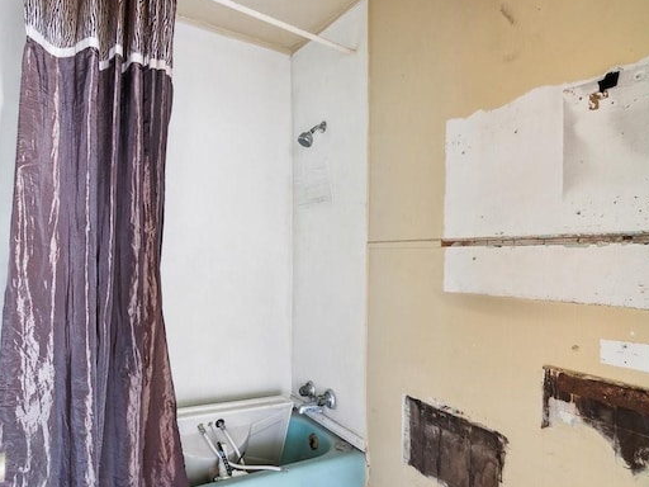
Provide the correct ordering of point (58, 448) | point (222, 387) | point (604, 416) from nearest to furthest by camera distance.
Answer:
point (604, 416) < point (58, 448) < point (222, 387)

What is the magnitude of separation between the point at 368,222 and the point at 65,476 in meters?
1.32

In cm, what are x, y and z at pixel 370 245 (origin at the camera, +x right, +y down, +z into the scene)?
(19, 1, 164)

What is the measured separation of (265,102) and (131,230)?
1185mm

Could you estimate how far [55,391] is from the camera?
1144 mm

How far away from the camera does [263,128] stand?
2.16 metres

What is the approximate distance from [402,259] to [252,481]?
0.95 metres

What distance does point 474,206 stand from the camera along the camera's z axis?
1223 millimetres

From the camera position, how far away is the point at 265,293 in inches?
84.1

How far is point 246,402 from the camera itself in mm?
1936

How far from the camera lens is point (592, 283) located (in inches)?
36.9

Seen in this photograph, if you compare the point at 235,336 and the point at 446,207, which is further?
the point at 235,336

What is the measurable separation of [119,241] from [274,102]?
1.25m

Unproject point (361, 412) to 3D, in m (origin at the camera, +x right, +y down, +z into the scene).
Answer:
(0.15, 0.70, 1.63)

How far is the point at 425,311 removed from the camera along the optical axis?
137cm

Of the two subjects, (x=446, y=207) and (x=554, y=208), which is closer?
(x=554, y=208)

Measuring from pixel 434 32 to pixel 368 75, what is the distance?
35 centimetres

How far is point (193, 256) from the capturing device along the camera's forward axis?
1962 millimetres

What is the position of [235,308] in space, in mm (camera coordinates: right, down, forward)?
(-468, 342, 2055)

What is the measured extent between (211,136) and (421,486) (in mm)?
1783

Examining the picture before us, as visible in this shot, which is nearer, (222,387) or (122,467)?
(122,467)

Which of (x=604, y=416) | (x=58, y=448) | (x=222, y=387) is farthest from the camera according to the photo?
(x=222, y=387)

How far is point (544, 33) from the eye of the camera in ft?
3.46
